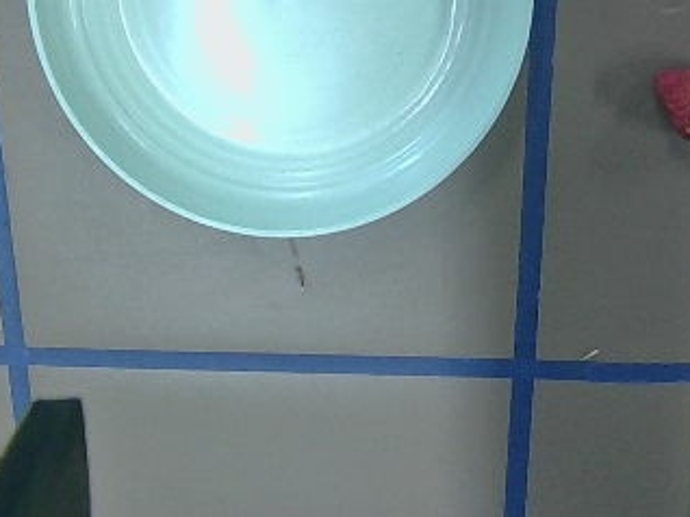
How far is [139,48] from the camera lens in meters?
0.414

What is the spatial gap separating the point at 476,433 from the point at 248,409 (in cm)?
10.8

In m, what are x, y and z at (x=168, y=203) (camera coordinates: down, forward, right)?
(-0.023, 0.419, -0.073)

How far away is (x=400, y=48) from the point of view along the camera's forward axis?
411 mm

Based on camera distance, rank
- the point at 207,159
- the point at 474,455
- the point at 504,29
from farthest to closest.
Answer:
the point at 474,455
the point at 207,159
the point at 504,29

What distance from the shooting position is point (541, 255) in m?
0.451

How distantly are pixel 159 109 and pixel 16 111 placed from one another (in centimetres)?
6.8

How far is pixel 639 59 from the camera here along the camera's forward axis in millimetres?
414

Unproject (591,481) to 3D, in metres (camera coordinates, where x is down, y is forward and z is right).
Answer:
(0.105, 0.495, 0.117)

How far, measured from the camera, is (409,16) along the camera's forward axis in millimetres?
405

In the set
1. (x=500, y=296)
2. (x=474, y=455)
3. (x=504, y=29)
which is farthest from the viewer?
(x=474, y=455)

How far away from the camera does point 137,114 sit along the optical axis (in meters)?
0.420

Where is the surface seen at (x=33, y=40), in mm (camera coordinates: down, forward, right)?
(-93, 425, -133)

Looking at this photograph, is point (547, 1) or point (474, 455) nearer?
point (547, 1)

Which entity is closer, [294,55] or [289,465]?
[294,55]

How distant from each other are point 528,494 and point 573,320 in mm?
94

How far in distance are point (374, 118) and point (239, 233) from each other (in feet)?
0.274

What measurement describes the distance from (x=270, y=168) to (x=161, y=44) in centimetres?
6.9

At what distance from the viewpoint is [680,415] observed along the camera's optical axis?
0.479m

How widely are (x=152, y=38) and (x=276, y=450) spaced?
0.208 metres

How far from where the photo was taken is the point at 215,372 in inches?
19.09

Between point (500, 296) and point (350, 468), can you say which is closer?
point (500, 296)

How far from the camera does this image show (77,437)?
13.8cm
